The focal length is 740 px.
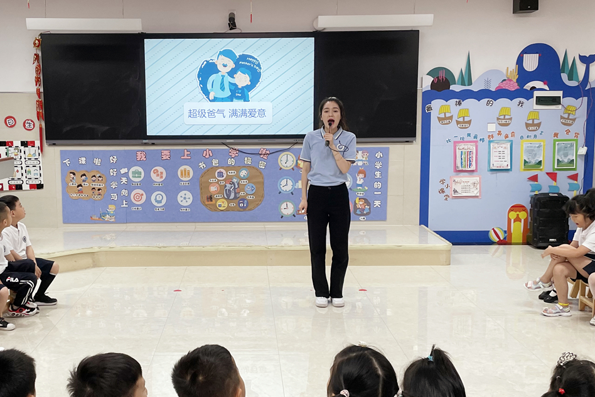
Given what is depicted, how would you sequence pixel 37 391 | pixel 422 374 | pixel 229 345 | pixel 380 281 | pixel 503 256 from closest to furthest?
pixel 422 374
pixel 37 391
pixel 229 345
pixel 380 281
pixel 503 256

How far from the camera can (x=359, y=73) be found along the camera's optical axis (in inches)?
307

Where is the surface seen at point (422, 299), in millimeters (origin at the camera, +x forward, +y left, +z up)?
(5654, -936, -759)

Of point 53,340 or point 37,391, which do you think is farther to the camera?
point 53,340

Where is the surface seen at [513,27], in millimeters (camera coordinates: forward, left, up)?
(7942, -2186, 1738)

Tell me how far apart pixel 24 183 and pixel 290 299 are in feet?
12.1

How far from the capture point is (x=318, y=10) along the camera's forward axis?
783 cm

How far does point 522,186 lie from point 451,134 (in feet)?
3.07

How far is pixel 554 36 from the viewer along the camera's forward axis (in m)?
7.97

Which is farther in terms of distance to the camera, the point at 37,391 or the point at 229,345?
the point at 229,345

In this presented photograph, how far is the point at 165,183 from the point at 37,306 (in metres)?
2.81

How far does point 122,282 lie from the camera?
6116mm

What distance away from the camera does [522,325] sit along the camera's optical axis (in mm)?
4970

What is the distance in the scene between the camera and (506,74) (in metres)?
7.96

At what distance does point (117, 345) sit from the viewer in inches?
172

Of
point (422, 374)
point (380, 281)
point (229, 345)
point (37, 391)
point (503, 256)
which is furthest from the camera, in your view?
point (503, 256)

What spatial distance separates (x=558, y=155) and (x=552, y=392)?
21.1ft

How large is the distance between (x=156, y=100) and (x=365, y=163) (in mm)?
2292

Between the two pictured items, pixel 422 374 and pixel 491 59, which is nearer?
pixel 422 374

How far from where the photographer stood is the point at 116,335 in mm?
4565

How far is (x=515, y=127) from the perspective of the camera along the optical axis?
315 inches

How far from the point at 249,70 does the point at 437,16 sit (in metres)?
2.00

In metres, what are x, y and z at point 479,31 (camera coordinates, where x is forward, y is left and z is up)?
(7.92, -1.84, 1.70)
